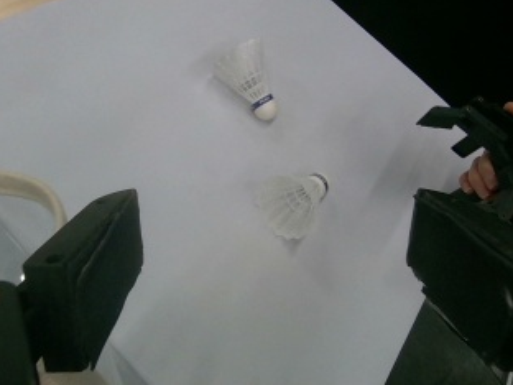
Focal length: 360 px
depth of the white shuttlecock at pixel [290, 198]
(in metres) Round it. I'd say 0.37 m.
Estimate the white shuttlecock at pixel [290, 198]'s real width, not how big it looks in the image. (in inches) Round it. The white shuttlecock at pixel [290, 198]: about 2 in.
